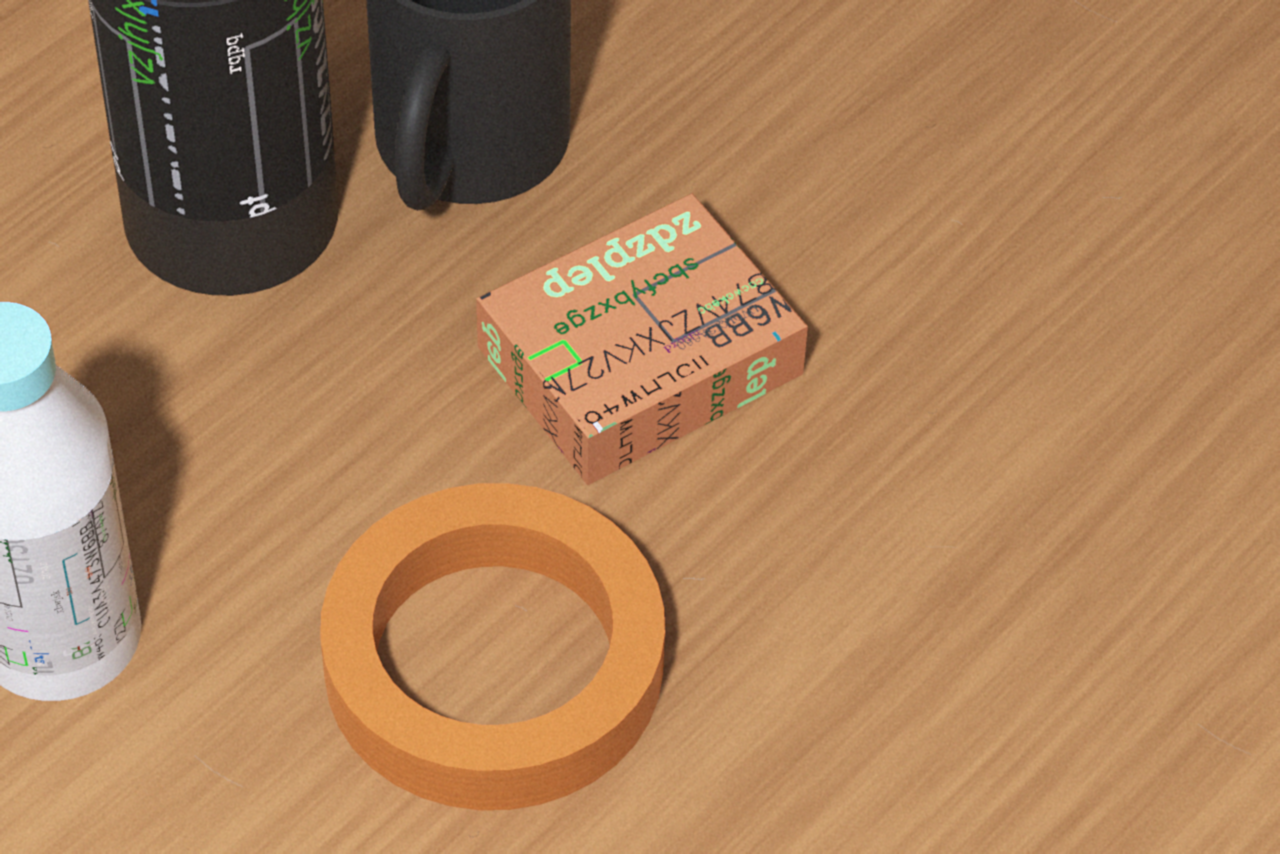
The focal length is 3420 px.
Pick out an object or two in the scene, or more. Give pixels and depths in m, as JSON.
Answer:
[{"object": "mug", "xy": [470, 95], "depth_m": 1.169}]

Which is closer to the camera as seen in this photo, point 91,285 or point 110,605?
point 110,605

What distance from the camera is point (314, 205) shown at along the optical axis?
117.7 cm

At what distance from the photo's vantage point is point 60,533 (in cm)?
101.9

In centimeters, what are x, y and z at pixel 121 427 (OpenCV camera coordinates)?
(-17.5, 0.0, 115.3)

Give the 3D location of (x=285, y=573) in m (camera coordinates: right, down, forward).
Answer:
(-0.116, 0.048, 1.118)

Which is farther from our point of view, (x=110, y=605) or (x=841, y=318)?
(x=841, y=318)

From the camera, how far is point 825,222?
3.980 feet

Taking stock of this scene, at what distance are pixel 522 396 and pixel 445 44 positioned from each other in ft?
0.398

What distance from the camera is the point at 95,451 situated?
101.3cm

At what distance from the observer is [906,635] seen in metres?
1.109

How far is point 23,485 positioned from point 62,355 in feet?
0.578

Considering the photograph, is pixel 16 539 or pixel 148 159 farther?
pixel 148 159

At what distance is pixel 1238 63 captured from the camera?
1263 millimetres

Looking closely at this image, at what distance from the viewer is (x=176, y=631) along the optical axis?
3.622 feet

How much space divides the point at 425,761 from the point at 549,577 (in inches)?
3.73

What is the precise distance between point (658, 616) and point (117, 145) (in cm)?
24.9

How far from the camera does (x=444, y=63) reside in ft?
3.768
